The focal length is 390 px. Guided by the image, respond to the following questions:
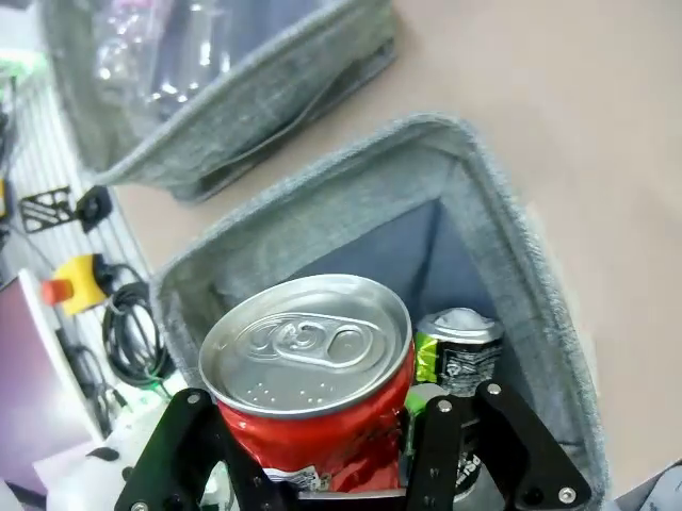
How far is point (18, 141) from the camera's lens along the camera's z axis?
54.8cm

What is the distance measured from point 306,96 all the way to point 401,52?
8.9cm

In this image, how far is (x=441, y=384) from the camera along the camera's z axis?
22.0cm

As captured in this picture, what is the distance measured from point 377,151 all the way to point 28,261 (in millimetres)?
716

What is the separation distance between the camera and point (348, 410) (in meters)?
0.091

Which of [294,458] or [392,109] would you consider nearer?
[294,458]

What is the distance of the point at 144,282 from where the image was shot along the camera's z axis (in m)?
0.474

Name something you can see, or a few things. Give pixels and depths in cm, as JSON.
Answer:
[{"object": "red can", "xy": [308, 368], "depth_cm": 10.1}]

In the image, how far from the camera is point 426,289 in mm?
260

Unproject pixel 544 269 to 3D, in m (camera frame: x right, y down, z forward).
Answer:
(0.099, 0.003, 0.172)

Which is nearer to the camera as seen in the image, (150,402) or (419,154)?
(419,154)

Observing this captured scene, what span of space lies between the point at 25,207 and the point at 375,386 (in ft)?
1.827

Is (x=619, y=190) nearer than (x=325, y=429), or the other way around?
(x=325, y=429)

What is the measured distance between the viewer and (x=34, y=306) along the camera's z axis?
507 millimetres

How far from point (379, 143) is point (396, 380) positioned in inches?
4.91

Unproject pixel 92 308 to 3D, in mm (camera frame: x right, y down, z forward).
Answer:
(-392, 69, 520)

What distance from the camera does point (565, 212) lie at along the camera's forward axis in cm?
23.7

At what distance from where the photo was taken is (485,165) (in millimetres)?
172
